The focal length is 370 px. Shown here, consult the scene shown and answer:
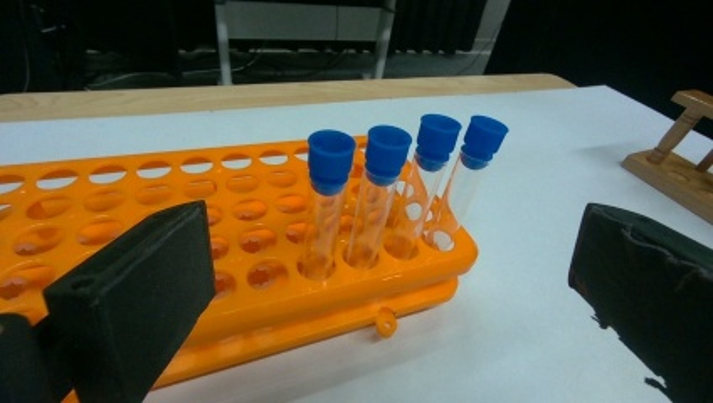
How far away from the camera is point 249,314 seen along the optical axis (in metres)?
0.150

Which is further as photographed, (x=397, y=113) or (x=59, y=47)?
(x=59, y=47)

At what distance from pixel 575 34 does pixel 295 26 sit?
1106mm

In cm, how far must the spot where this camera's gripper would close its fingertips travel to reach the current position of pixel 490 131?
6.8

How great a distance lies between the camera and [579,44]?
1135 millimetres

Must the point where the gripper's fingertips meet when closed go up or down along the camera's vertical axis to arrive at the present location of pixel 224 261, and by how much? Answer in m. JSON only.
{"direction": "down", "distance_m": 0.019}

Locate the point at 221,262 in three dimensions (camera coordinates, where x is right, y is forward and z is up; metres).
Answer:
(-0.061, 0.163, -0.027)

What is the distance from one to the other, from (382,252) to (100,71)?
1987 millimetres

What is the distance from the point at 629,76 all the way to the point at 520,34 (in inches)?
17.40

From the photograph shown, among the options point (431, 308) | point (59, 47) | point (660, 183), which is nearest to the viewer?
point (431, 308)

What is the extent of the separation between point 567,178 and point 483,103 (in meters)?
0.156

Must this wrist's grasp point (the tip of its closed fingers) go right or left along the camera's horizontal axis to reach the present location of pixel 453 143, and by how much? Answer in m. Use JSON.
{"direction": "right", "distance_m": 0.029}

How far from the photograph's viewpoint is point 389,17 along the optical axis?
167.1 centimetres

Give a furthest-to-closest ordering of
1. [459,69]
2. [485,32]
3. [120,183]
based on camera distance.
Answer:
[485,32] → [459,69] → [120,183]

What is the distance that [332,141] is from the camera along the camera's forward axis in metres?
0.128

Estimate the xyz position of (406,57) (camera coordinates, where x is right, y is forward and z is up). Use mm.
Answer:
(319, 2360, 935)

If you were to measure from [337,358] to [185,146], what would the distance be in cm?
21.5

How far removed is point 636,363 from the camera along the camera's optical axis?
0.210m

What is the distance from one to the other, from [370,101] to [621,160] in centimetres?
28.4

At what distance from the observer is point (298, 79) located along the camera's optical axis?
186.8cm

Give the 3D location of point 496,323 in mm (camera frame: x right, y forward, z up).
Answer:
(83, 217, -72)

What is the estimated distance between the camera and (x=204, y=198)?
0.192m

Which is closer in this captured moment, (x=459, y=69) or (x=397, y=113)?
(x=397, y=113)

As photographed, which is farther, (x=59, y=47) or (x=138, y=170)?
(x=59, y=47)

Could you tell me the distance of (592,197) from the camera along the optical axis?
0.335m

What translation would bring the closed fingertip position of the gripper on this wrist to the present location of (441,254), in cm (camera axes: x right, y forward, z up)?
(3.4, 7.4, -1.9)

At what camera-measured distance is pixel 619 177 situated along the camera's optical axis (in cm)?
37.1
